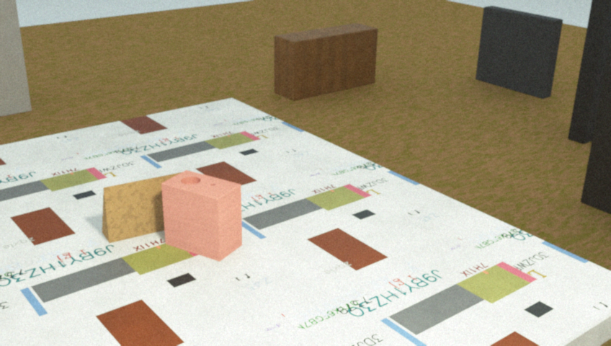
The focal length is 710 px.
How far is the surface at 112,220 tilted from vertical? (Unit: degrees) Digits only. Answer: 0
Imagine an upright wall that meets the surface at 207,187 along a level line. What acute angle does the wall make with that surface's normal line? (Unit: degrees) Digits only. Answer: 1
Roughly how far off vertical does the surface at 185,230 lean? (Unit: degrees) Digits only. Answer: 0
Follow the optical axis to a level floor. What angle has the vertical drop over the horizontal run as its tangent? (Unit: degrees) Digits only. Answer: 23
